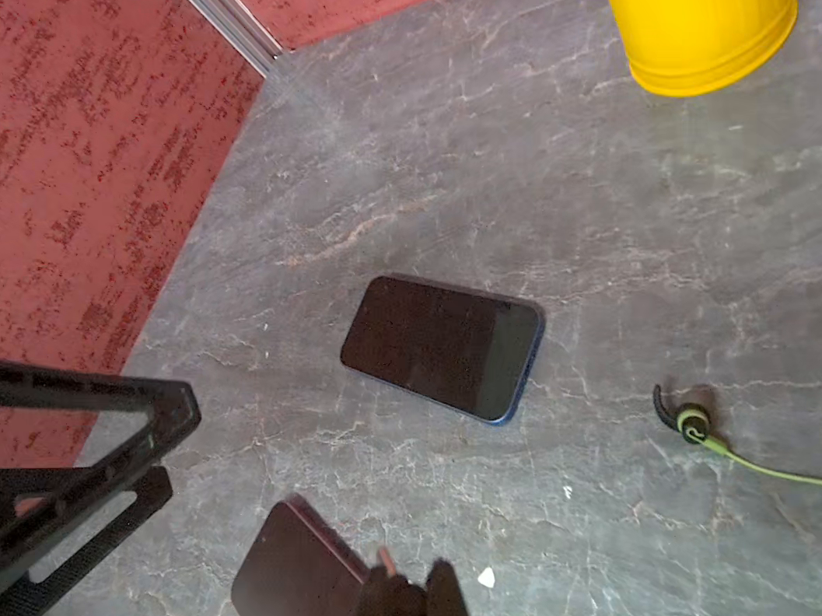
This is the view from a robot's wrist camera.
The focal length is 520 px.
How wide should I open the fingers to get around the blue-edged phone, in inches?
2.8 inches
How far away does the black earbud sit from the point where this was shot, in inches?
9.3 inches
How much distance separates the camera from the blue-edged phone, in inches?
13.4 inches
